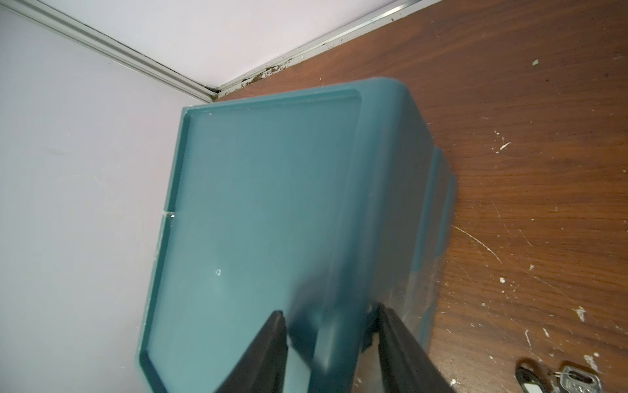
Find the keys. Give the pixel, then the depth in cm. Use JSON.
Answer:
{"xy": [561, 378], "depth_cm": 19.3}

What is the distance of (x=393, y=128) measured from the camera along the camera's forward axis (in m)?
0.08

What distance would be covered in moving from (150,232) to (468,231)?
683 mm

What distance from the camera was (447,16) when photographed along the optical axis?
30.3cm

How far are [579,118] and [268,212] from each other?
0.31m

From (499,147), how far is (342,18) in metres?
0.30

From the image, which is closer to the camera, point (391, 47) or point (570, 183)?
point (570, 183)

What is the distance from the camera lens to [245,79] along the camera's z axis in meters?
0.58

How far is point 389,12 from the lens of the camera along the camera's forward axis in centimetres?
34.3

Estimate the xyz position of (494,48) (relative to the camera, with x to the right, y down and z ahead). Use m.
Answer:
(0.209, -0.166, 0.263)

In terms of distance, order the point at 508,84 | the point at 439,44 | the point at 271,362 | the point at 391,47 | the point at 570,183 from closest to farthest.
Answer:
the point at 271,362 < the point at 570,183 < the point at 508,84 < the point at 439,44 < the point at 391,47

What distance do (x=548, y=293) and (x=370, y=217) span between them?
0.25m

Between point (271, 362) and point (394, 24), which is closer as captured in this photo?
point (271, 362)

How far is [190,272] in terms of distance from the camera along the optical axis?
0.16 meters

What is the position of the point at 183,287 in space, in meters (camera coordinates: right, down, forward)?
(-0.099, 0.061, 0.160)

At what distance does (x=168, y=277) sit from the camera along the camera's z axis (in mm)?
173

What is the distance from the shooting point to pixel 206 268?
145 millimetres

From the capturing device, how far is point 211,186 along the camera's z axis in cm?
15.5
